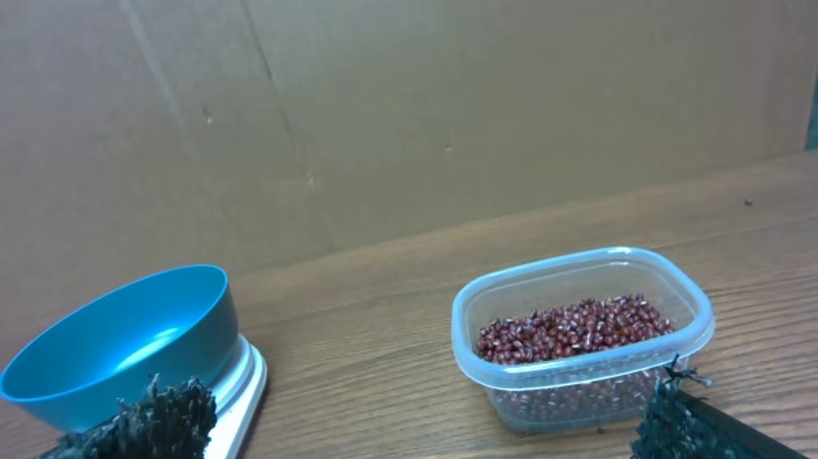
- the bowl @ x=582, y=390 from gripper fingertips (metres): 0.196
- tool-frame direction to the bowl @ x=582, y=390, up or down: down
